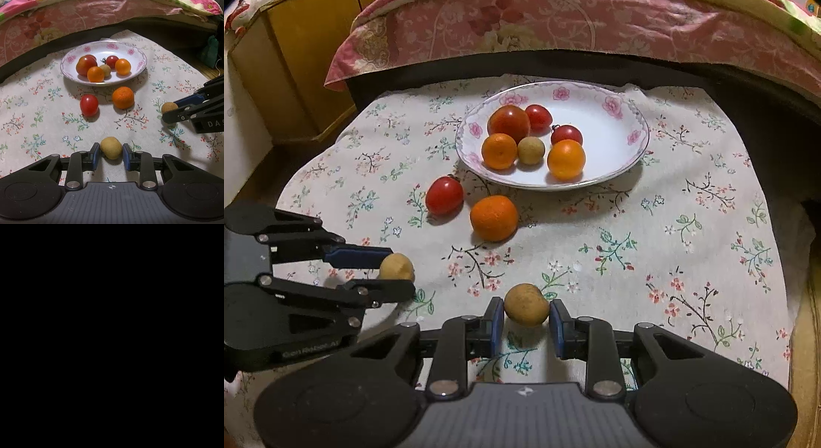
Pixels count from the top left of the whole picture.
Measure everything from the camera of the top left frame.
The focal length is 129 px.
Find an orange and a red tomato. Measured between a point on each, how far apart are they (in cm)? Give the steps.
Orange: pixel (123, 97), depth ≈ 19.7 cm
Red tomato: pixel (89, 105), depth ≈ 19.1 cm
Difference across the image ≈ 5.3 cm
Depth difference = 19.7 − 19.1 = 0.6 cm
Total distance = √(difference across the image² + depth difference²) = √(5.3² + 0.6²) = 5.3 cm
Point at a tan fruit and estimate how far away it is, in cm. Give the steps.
Location: (110, 147)
Edges: (103, 139), (119, 156)
Span in pixels = √((119 − 103)² + (156 − 139)²) = 23 px
Real span ≈ 2.8 cm
Depth = focal length × real span / span in pixels = 129 × 2.8 / 23 = 15.7 cm
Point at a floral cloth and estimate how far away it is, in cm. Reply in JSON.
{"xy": [26, 112], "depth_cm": 20.9}
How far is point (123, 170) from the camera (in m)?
0.154
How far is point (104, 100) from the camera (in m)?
0.225
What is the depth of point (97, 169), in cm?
15.5
